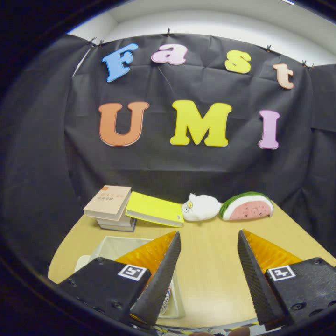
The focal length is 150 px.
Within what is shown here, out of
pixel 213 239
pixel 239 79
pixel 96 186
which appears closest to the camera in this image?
pixel 213 239

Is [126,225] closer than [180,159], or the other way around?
[126,225]

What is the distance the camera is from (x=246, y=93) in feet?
2.285

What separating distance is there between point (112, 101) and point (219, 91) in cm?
63.3

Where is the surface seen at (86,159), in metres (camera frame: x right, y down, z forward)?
(-0.555, -0.066, 0.890)

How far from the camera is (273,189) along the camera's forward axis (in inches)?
33.76

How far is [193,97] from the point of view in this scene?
29.14 inches

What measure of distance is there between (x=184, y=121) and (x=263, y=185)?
2.309 ft

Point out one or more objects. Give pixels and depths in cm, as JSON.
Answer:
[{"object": "storage box", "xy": [114, 245], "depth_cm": 36.7}, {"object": "wooden table", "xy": [207, 271], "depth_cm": 36.0}, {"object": "watermelon-slice plush", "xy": [247, 206], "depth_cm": 59.6}, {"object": "white plush toy", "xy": [201, 206], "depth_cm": 64.0}, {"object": "yellow book", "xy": [154, 208], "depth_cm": 64.5}]

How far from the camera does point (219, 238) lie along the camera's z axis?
20.59 inches

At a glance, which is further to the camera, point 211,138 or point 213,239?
point 211,138

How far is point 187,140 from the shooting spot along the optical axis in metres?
0.814

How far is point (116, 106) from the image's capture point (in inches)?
31.10

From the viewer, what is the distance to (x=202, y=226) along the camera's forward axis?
2.057 feet

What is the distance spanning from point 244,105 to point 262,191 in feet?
2.212

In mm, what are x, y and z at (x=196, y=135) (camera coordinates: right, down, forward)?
(152, -209, 802)

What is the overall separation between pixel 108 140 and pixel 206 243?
806 mm

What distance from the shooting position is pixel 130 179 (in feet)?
2.966
